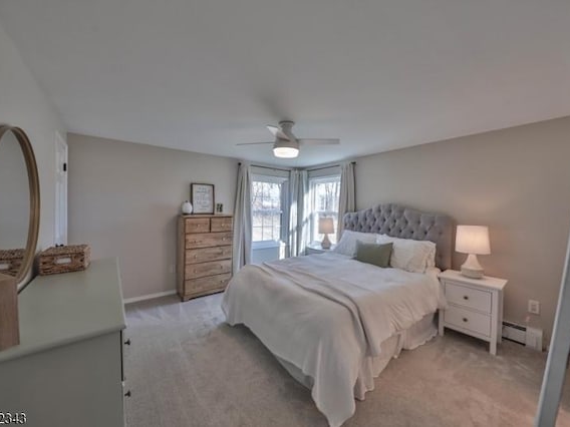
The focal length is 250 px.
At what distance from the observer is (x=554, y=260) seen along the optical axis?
244cm

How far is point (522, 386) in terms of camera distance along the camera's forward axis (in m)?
1.96

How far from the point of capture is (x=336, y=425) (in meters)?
1.59

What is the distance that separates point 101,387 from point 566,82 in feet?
11.0

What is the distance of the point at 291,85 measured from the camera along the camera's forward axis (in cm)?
189

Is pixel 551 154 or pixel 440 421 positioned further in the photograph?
pixel 551 154

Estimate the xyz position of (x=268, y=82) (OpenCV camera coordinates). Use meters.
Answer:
(-0.12, -0.98, 1.87)

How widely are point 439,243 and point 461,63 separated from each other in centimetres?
225

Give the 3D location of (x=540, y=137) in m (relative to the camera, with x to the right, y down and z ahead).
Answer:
(2.66, -0.79, 2.49)

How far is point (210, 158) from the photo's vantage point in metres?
4.48

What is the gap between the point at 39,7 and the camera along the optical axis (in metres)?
1.23

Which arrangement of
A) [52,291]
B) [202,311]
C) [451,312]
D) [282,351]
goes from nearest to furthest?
[52,291]
[282,351]
[451,312]
[202,311]

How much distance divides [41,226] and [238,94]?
1.87 meters

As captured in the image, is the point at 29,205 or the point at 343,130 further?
the point at 343,130

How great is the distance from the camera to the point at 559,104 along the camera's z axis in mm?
2097

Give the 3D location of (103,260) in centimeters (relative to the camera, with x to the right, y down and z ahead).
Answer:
(-168, 44, 239)

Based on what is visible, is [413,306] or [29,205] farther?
[413,306]

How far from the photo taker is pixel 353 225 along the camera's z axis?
168 inches

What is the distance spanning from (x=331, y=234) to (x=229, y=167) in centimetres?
229

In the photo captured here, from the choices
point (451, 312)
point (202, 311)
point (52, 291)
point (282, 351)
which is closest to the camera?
point (52, 291)

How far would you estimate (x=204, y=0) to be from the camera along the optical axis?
116 centimetres

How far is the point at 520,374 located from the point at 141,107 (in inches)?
165

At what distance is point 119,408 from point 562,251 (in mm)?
3756
